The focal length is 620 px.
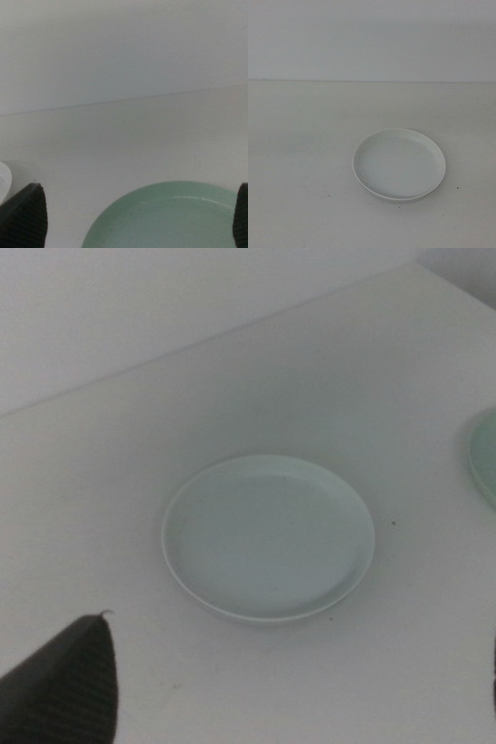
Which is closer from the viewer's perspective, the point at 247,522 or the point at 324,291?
the point at 247,522

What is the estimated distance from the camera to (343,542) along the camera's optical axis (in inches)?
21.81

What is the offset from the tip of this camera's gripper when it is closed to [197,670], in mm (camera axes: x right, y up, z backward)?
(-50, -105, -366)

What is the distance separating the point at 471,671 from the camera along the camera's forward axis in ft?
1.569

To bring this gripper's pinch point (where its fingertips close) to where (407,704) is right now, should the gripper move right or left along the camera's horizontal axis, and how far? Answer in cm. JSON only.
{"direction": "right", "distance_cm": 10.8}

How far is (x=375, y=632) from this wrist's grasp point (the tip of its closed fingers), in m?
0.403

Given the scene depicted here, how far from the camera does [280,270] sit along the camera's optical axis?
0.766 metres

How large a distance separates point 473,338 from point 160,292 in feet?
1.272

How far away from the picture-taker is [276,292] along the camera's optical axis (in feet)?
2.582

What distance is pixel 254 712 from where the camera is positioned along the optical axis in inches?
18.18

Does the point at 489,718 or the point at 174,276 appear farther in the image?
the point at 174,276

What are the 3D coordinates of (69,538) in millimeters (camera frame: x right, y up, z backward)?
(-159, -38, -572)

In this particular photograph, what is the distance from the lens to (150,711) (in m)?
0.465

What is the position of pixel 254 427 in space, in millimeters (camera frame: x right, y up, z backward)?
(7, 73, -667)

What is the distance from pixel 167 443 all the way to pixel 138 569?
160mm

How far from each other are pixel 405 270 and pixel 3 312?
0.549m

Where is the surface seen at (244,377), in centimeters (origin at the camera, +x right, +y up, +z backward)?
(-0.4, 13.6, -72.3)

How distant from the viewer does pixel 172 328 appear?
730 mm

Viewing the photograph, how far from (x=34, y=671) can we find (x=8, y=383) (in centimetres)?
61.4

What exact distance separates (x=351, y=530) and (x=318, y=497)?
0.051 metres

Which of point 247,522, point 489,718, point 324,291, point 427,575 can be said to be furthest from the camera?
point 324,291

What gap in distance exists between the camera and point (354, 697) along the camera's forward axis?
0.467m

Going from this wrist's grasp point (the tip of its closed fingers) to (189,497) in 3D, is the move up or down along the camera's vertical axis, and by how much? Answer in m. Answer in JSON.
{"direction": "up", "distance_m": 0.027}

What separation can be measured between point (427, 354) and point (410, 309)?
10.0 cm

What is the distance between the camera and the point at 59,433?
0.663 meters

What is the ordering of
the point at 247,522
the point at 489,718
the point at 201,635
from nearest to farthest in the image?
the point at 489,718 < the point at 201,635 < the point at 247,522

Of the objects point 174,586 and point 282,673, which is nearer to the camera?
point 282,673
